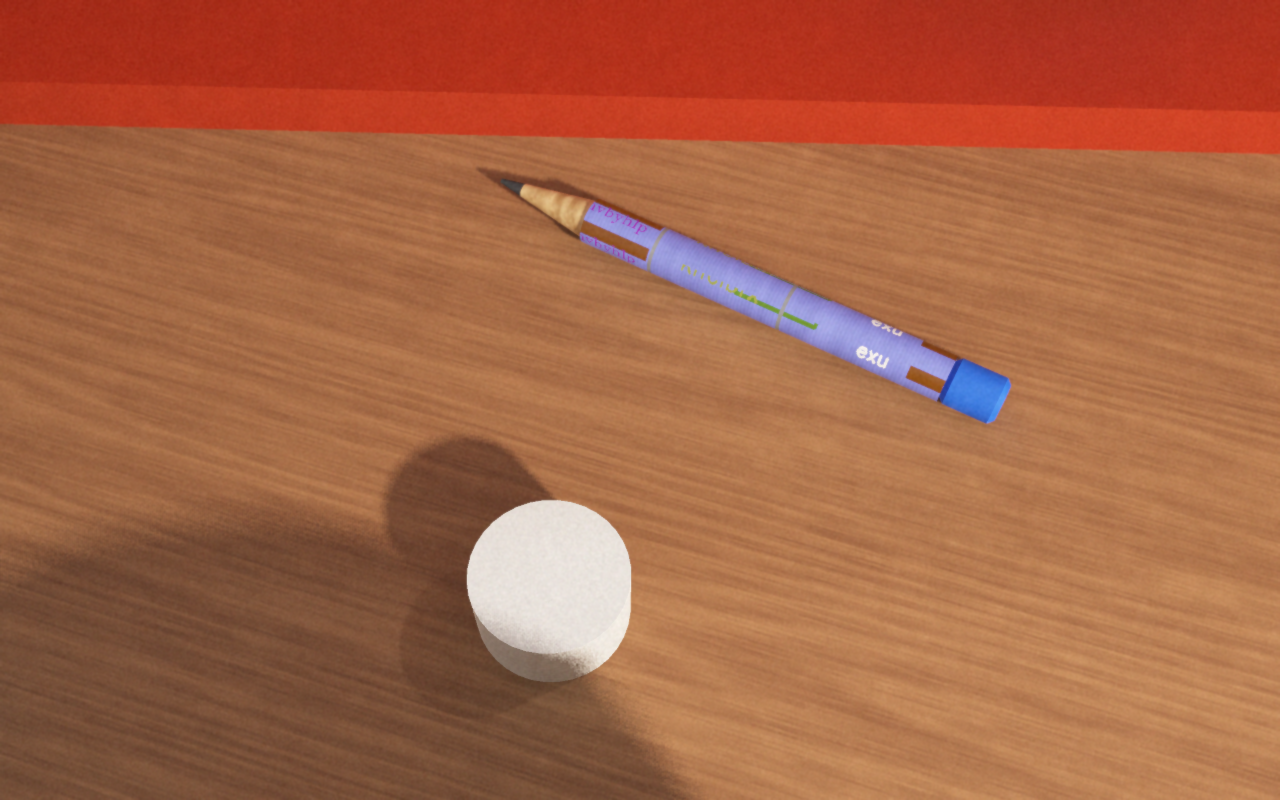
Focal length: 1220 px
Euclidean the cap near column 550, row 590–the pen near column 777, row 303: 7 cm
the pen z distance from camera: 22 cm
